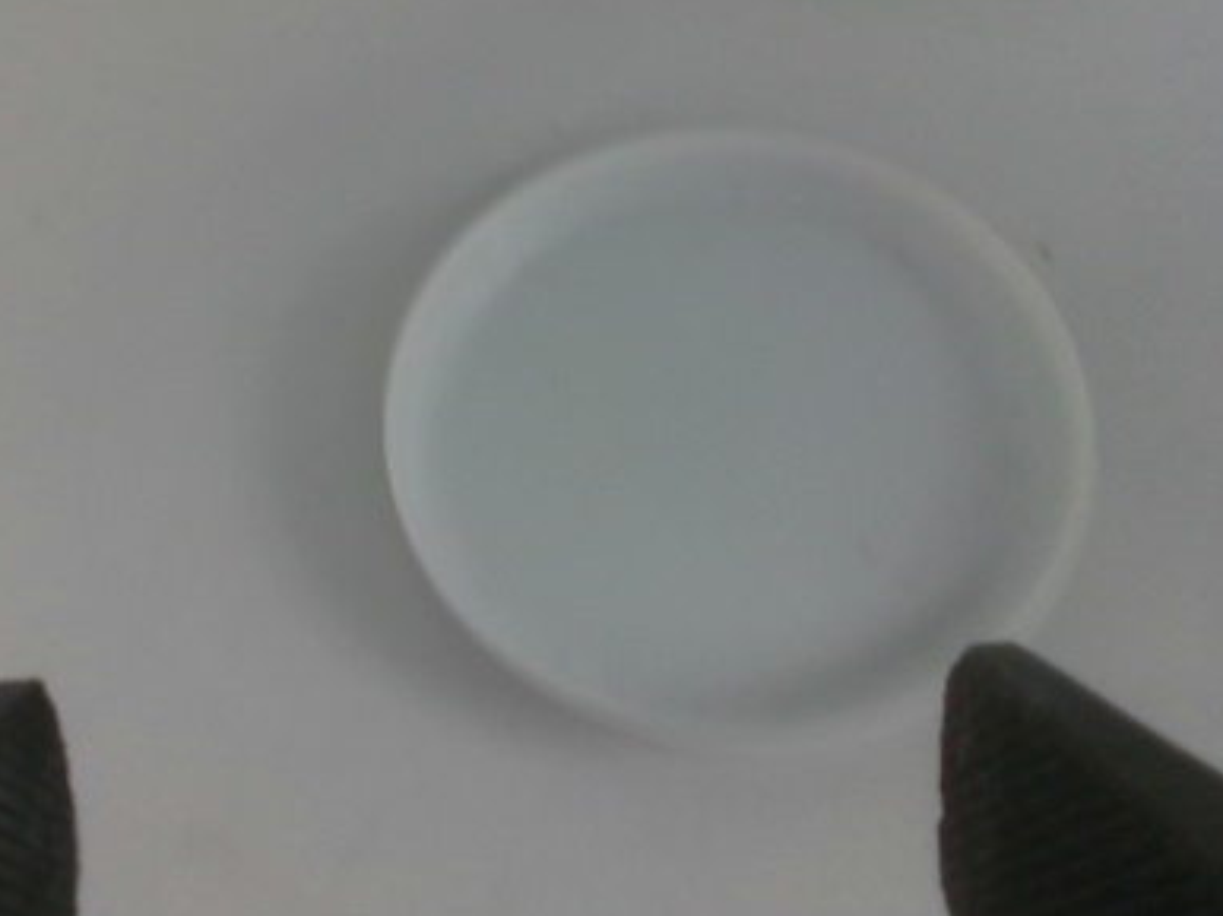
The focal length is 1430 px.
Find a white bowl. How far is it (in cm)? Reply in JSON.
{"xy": [742, 407], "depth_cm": 41.0}
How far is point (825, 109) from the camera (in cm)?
46.7
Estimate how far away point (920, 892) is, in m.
0.349
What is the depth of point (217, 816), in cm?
36.8
